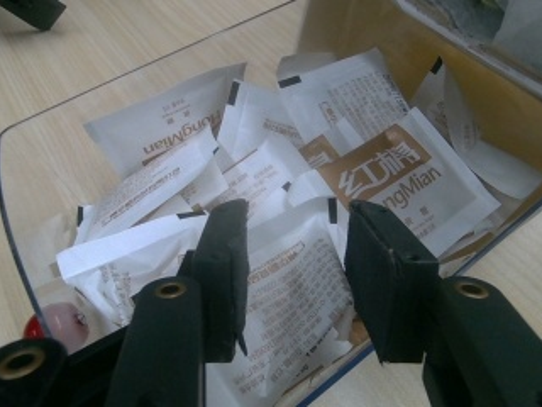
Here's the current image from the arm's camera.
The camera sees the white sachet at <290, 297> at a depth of 10.7 cm.
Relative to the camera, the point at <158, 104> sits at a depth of 14.3 cm.
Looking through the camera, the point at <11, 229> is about 10.0 cm away.
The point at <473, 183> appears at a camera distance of 13.9 cm.
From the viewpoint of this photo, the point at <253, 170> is 13.7 cm away.
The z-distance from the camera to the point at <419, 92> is 15.4 cm.
